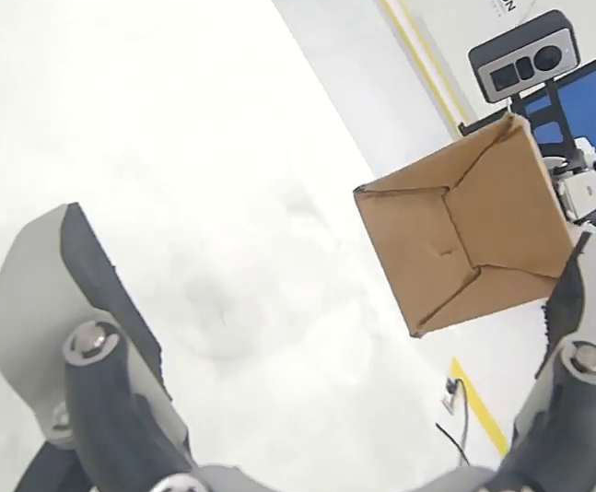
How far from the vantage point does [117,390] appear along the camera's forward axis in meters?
0.08

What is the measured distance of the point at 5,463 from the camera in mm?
237

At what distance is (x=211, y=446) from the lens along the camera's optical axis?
0.32 m

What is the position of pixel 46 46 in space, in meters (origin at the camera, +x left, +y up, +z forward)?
(0.184, 0.145, 0.327)

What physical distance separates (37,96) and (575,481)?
360 mm

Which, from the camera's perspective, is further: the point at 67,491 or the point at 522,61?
the point at 522,61

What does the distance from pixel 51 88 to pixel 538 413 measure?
35.7 centimetres

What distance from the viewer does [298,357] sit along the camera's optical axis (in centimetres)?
41.4

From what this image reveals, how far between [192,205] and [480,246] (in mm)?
253

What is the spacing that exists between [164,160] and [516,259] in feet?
0.95

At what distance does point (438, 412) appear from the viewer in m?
0.56

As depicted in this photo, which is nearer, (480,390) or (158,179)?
(158,179)

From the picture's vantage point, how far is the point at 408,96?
2.48 meters

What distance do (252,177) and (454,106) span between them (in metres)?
2.87

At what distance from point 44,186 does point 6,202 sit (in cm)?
2.6

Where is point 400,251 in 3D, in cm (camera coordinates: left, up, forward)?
(-5.0, -0.3, 21.3)

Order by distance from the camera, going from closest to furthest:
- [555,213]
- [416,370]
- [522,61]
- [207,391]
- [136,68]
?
[555,213], [522,61], [207,391], [136,68], [416,370]

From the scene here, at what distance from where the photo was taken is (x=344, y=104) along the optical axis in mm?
1904

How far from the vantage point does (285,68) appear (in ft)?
1.79

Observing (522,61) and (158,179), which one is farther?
(158,179)

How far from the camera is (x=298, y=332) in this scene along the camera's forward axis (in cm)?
42.4

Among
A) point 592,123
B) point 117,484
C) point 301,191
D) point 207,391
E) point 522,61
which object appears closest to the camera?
point 117,484

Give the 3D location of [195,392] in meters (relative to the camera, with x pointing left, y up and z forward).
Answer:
(0.072, -0.104, 0.329)
